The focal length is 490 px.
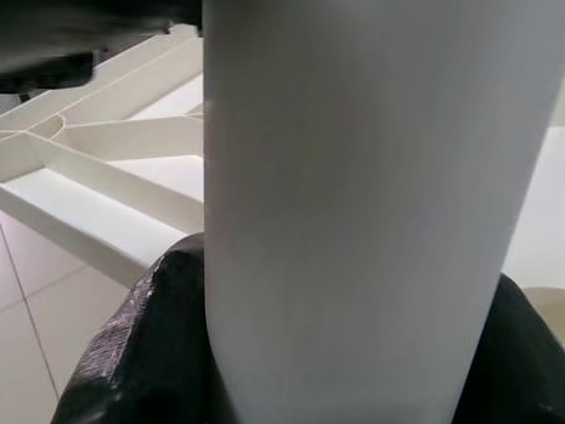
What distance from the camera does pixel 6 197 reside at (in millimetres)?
302

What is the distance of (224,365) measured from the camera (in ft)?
0.206

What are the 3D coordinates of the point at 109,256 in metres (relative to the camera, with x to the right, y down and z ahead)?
(-0.090, 0.023, 0.254)

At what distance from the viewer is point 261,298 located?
0.056 meters

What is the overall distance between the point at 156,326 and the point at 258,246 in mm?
19

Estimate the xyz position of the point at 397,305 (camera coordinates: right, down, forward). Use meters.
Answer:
(0.013, 0.010, 0.054)

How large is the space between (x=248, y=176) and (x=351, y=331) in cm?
2.0

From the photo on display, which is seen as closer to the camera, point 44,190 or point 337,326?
point 337,326

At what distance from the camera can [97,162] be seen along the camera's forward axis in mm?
317

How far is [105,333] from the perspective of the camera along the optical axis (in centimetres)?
6.3

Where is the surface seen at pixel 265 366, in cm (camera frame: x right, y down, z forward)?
(-0.2, 1.8, 5.8)

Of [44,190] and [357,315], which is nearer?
[357,315]

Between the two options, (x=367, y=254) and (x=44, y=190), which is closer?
(x=367, y=254)

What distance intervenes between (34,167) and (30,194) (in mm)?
35

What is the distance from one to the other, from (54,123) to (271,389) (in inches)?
14.72

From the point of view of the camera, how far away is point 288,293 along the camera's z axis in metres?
0.054

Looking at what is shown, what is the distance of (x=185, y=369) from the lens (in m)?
0.061

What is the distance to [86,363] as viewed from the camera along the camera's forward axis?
0.060m

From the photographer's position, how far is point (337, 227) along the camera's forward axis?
0.051m
